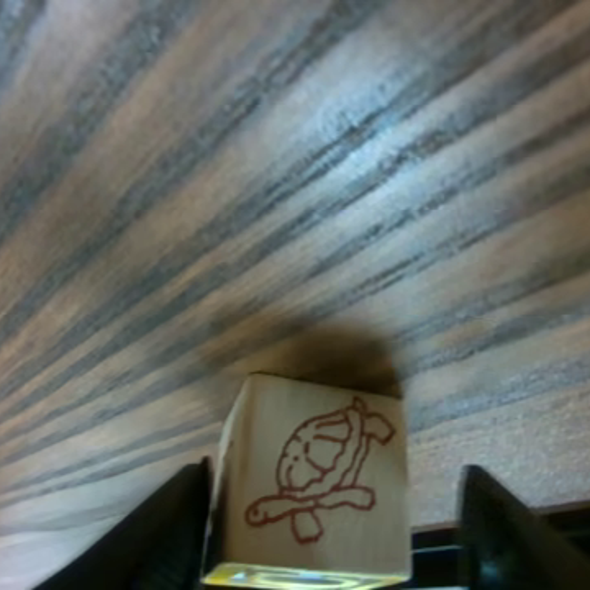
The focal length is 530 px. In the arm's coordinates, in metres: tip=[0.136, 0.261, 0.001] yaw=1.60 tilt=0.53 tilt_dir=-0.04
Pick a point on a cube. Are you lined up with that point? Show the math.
Cube: pixel (312, 531)
Where the gripper would land: (336, 414)
Offset right in the image ≈ -0.003 m
Offset up in the image ≈ 0.015 m (measured in the arm's xy plane; from this camera angle, the point appears below the landing spot)
Image right, in the arm's axes = (cos(yaw), sin(yaw)) = (cos(1.60), sin(1.60)) = (-0.029, 1.000)
Image up, in the arm's axes = (-sin(yaw), cos(yaw)) = (-1.000, -0.029)
Move = offset right × image right + offset up × image up = -0.003 × (-0.029, 1.000) + 0.015 × (-1.000, -0.029) = (-0.015, -0.003) m
Goal = tip + move = (0.136, 0.261) + (-0.015, -0.003) = (0.121, 0.258) m
Length of the move = √((-0.015)² + (-0.003)²) = 0.015 m
Lined up (within 0.02 m)? 0.015 < 0.02, so yes
